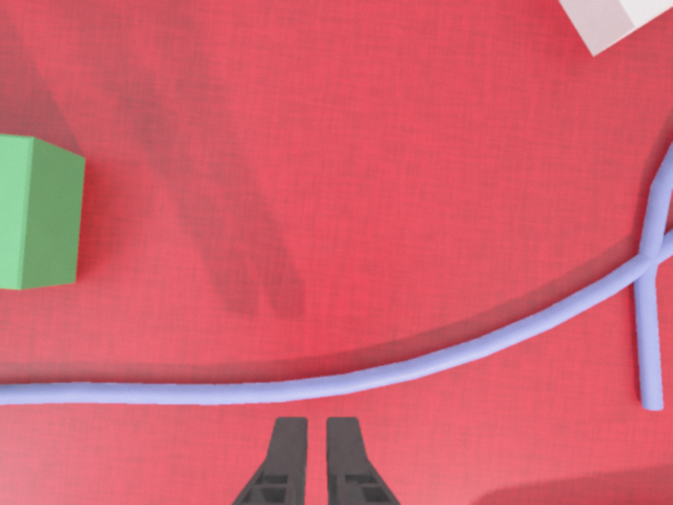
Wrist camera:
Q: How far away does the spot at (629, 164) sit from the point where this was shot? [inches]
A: 7.4 in
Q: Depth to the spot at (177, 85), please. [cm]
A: 18.2 cm
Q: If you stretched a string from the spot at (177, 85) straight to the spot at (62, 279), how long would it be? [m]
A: 0.078 m
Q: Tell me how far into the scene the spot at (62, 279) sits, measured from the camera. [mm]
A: 171 mm
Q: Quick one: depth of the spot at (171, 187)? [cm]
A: 18.2 cm
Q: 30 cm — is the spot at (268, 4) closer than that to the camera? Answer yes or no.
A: yes
